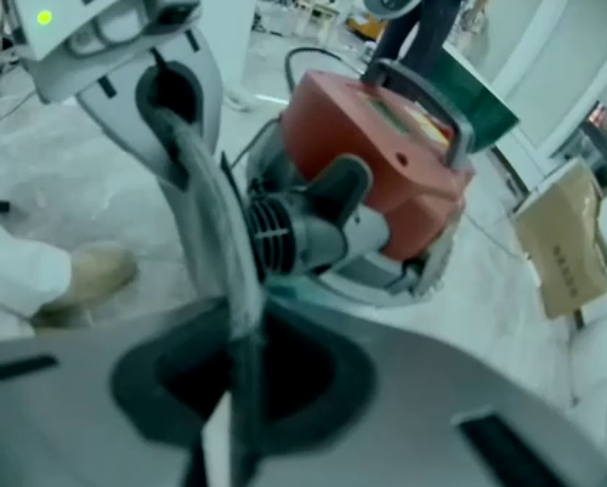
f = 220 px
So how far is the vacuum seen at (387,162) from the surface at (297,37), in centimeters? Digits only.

267.6

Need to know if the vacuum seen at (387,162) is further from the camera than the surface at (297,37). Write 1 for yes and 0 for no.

0

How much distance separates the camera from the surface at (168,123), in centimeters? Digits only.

11.0

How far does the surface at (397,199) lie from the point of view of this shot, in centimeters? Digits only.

14.7

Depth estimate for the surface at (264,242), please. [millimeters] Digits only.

132

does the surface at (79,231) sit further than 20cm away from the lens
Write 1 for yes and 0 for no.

1

